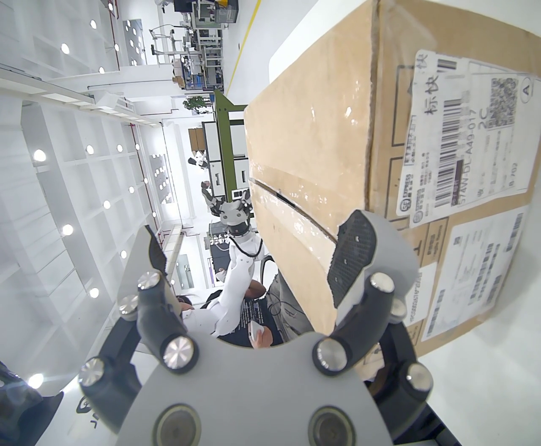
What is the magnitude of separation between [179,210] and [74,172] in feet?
9.78

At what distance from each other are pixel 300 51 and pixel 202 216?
6663 mm

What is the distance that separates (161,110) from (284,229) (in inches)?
287.25

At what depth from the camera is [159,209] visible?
688.3 centimetres

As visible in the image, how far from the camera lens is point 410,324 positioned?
132mm

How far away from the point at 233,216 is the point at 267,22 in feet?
8.61

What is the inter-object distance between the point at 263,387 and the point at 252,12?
12.070 feet

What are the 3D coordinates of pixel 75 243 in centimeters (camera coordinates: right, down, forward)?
(-401.2, 60.0, 413.3)

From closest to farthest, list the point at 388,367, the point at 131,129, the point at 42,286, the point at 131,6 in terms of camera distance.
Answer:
the point at 388,367 < the point at 42,286 < the point at 131,6 < the point at 131,129

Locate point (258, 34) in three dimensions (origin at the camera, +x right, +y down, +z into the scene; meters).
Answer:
(-0.062, -2.284, 2.418)

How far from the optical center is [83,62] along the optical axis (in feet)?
13.85

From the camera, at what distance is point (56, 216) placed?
3.92 m

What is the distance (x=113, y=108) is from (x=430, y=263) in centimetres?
661.0

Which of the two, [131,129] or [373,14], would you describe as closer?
[373,14]

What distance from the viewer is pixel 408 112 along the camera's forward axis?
0.08m

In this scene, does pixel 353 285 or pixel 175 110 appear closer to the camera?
pixel 353 285

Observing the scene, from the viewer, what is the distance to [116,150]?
5.66 m

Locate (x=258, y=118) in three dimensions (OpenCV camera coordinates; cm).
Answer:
(-0.7, -12.7, 26.2)

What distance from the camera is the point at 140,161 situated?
6635 mm

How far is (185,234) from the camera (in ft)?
21.99

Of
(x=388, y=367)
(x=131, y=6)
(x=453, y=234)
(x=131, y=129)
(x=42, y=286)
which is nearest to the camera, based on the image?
(x=388, y=367)

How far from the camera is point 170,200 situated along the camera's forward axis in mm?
6771
